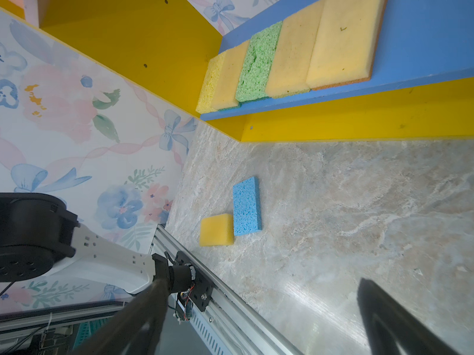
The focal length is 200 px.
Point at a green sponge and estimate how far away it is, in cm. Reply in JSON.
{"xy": [251, 90], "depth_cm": 31.9}
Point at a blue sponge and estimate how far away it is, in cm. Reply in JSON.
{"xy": [245, 190], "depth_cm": 48.5}
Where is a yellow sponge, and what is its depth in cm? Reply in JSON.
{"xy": [217, 226], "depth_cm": 50.7}
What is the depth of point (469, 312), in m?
0.224
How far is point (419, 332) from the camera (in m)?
0.060
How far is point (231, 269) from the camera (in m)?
0.474
